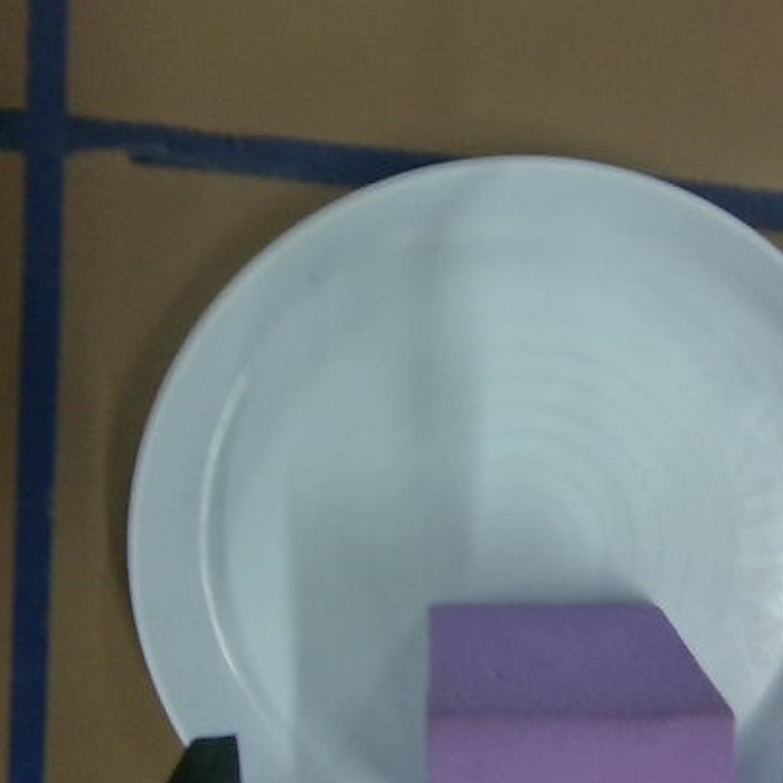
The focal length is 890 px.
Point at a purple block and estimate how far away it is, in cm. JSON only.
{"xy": [581, 733], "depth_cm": 17.9}
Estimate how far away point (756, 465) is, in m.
0.228
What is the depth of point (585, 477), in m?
0.230
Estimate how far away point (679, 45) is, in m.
0.218
